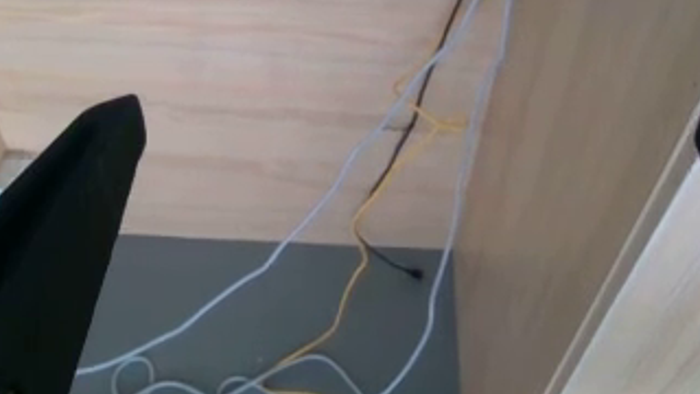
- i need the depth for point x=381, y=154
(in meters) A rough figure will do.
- about 1.22 m
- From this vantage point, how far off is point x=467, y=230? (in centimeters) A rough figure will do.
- about 123 cm
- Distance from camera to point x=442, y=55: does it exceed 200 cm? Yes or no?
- no
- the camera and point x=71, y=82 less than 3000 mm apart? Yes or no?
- yes
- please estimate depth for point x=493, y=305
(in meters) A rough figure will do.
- about 1.03 m
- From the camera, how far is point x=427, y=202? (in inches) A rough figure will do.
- about 51 in
